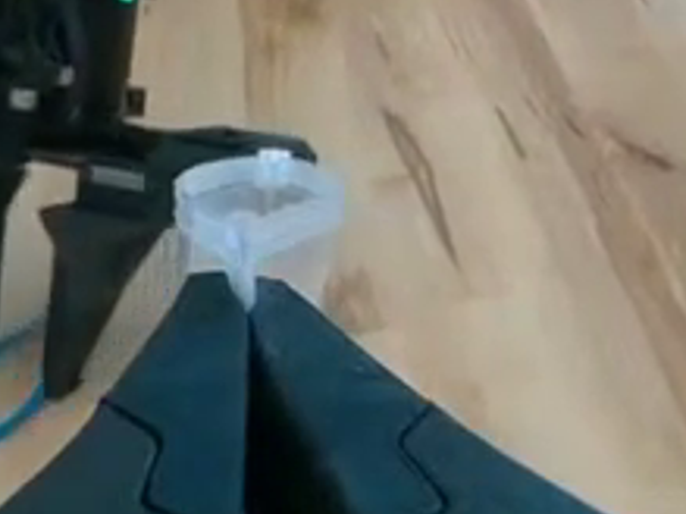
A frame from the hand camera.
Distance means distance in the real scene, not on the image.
range the spot at (317, 437) to the spot at (499, 374) = 10.6 inches.
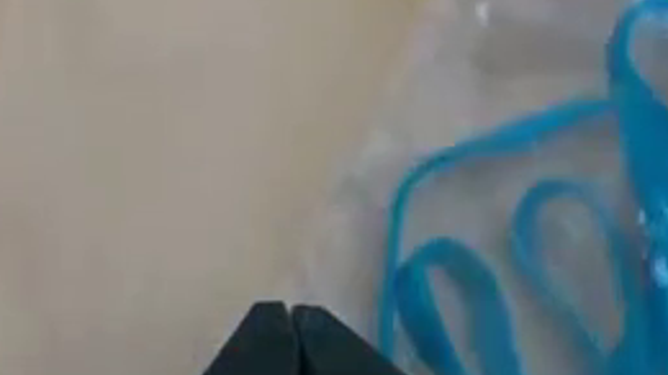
range the spot at (566, 204) to the spot at (253, 324) = 2.8 inches.
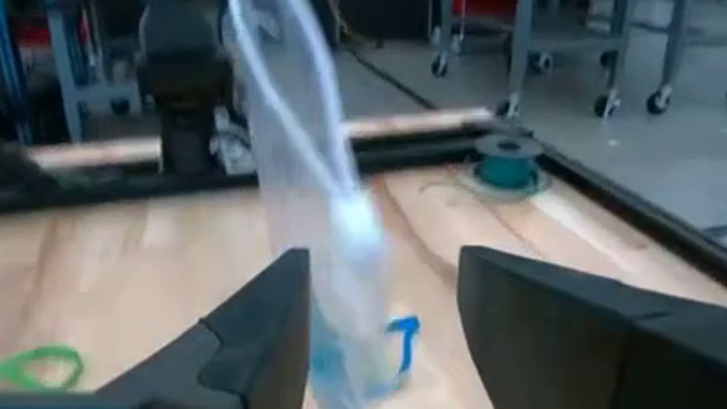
range the spot at (563, 109) to the spot at (172, 134) = 120.7 inches.
